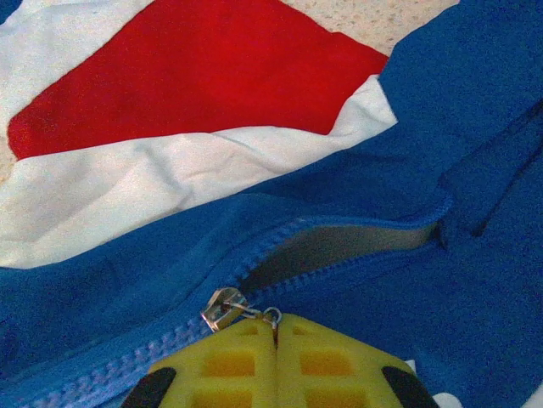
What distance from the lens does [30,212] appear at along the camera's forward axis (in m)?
0.167

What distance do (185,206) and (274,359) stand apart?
0.119 metres

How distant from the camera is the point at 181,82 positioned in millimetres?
193

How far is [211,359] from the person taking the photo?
7.1cm

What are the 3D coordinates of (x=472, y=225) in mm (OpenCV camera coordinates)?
(101, 9, 167)

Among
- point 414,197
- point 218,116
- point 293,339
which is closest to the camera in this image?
point 293,339

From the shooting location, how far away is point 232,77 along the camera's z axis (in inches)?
7.68

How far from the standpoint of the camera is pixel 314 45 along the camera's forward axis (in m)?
0.199

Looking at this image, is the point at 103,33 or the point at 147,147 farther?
the point at 103,33

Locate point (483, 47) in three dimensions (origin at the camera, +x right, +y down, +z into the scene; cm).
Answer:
(11.2, -8.5, 17.5)

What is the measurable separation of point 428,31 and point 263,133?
10.8cm

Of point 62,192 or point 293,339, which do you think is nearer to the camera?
point 293,339

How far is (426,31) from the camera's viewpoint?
0.591ft

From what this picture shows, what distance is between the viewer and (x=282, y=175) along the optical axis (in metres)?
0.167

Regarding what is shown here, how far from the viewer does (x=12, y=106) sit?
0.623ft

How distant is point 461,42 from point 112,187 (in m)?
0.202

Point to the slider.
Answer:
[222,308]

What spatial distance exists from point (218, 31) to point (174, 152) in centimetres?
8.5
